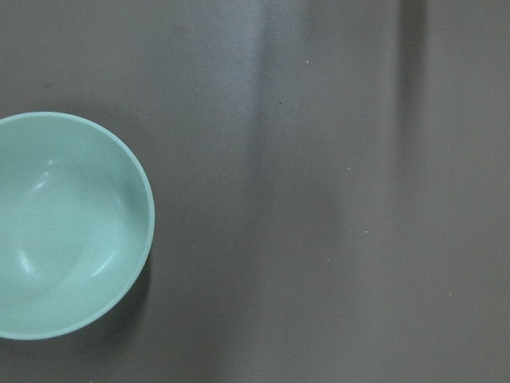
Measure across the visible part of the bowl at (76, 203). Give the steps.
True size ≈ 12.8 cm
Edge pixels: (77, 116), (77, 329)
Size in the image = 329 − 116 = 213 px
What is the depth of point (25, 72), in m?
0.288
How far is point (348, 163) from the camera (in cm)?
30.2
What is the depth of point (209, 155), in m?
0.292
